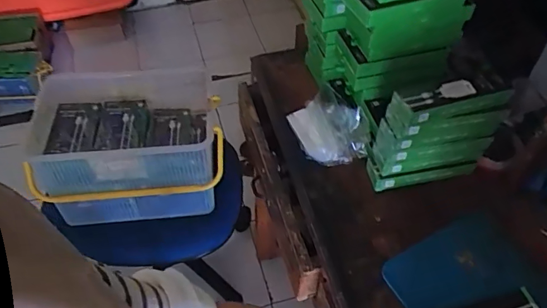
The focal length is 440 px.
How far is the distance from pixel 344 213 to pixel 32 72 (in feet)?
4.547

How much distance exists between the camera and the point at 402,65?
0.678 m

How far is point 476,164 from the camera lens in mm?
676

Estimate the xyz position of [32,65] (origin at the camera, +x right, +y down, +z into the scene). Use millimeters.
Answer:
(-852, -315, 1569)

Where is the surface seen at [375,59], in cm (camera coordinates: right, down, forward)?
(14.8, -13.7, 64.6)

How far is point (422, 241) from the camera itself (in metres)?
0.616

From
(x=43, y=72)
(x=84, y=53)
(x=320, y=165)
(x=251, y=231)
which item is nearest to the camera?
(x=320, y=165)

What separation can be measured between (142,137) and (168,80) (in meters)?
0.136

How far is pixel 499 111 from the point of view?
597mm

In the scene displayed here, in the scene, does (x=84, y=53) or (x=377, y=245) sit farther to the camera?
(x=84, y=53)

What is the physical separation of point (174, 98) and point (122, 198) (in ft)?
0.761

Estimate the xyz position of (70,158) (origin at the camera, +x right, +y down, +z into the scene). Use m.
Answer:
(-0.348, 0.007, 0.760)

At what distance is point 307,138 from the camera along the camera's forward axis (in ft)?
2.208

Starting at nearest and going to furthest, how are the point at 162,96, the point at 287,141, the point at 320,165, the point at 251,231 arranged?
the point at 320,165, the point at 287,141, the point at 162,96, the point at 251,231

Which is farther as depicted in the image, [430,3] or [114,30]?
[114,30]

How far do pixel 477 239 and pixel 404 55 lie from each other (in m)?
0.284

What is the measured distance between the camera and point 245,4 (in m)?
2.034

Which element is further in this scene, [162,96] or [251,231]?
[251,231]

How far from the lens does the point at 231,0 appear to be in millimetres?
2033

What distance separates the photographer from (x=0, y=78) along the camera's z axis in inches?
61.74

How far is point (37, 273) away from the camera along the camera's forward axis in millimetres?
232

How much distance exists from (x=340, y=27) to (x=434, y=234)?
341 mm

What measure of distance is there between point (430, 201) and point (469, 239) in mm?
73
